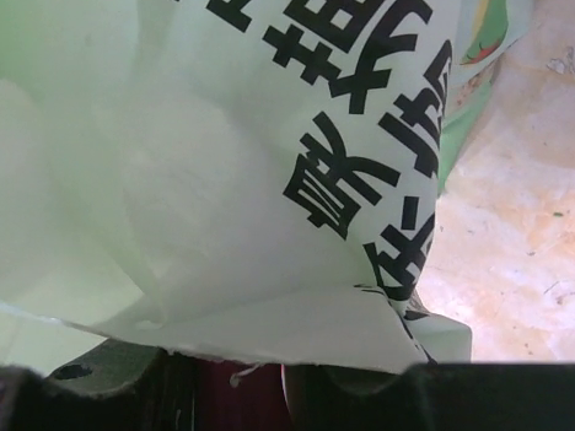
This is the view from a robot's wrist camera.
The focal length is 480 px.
Is the spot at (348,95) more distant from the camera than 200 mm? Answer: no
Of the spot at (215,391) and the spot at (417,403), which is a longer way from the camera? Answer: Seen from the camera, of the spot at (215,391) and the spot at (417,403) the further one is the spot at (215,391).
Work out how far the spot at (392,146) is from the camera's viewpoint. Answer: The camera sees the spot at (392,146) at a depth of 102 mm.
